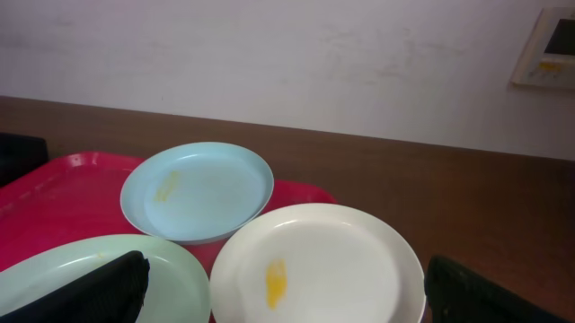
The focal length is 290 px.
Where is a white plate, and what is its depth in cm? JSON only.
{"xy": [316, 265], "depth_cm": 28.6}
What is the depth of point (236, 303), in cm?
25.0
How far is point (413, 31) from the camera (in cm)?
51.6
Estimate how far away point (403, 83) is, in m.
0.56
